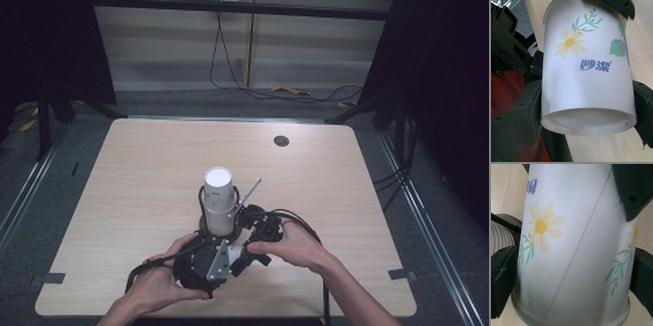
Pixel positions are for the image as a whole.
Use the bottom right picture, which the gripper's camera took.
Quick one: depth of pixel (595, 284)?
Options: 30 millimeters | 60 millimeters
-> 60 millimeters
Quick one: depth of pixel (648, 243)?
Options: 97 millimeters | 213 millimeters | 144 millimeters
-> 144 millimeters
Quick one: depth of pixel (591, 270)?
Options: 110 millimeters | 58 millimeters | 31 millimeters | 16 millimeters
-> 58 millimeters
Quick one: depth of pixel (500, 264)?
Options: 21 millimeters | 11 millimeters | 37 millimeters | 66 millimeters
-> 66 millimeters
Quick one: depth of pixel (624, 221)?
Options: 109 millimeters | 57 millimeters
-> 57 millimeters
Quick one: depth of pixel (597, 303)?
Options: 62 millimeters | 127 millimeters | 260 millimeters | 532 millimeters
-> 62 millimeters
